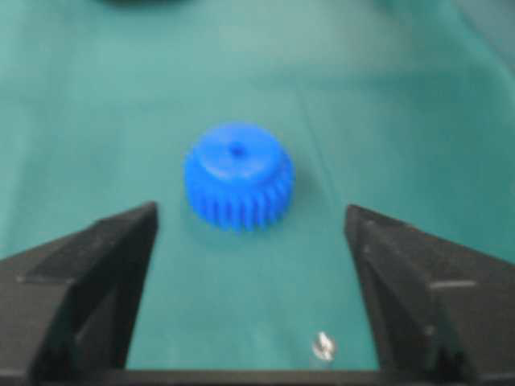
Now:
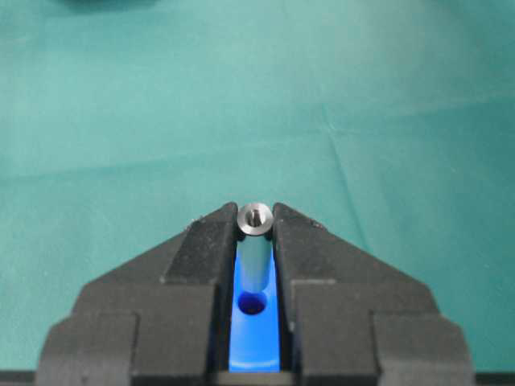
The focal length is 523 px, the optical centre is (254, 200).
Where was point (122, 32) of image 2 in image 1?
[150, 20]
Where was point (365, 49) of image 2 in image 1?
[327, 37]
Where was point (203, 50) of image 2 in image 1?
[209, 33]
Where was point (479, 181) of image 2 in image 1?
[400, 114]
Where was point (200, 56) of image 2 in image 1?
[207, 36]
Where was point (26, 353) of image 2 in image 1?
[82, 196]
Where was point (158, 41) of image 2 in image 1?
[176, 26]
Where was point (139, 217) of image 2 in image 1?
[161, 126]
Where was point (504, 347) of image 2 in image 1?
[406, 202]
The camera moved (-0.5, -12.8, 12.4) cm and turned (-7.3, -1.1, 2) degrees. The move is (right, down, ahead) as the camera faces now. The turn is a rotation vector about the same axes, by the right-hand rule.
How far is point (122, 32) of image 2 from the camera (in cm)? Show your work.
In image 1: (150, 20)
Lens distortion: small
With the camera's turn undone = (150, 20) rotated by (7.3, 1.1, -2) degrees = (147, -54)
Parallax in y = -54 - 32 = -86 px
Pixels from centre = -54 - 200 = -254 px
Depth = (focal length * move down - pixels from centre * move ahead) / parallax = (523 * (-12.8) - (-254) * 12.4) / (-86) = (-6694.4 - (-3149.6)) / (-86) = -3544.8 / (-86) = 41.2 cm
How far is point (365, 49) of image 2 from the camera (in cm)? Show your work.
In image 1: (327, 37)
Lens distortion: small
With the camera's turn undone = (327, 37) rotated by (7.3, 1.1, -2) degrees = (334, -43)
Parallax in y = -43 - 49 = -92 px
Pixels from centre = -43 - 200 = -243 px
Depth = (focal length * move down - pixels from centre * move ahead) / parallax = (523 * (-12.8) - (-243) * 12.4) / (-92) = (-6694.4 - (-3013.2)) / (-92) = -3681.2 / (-92) = 40.0 cm
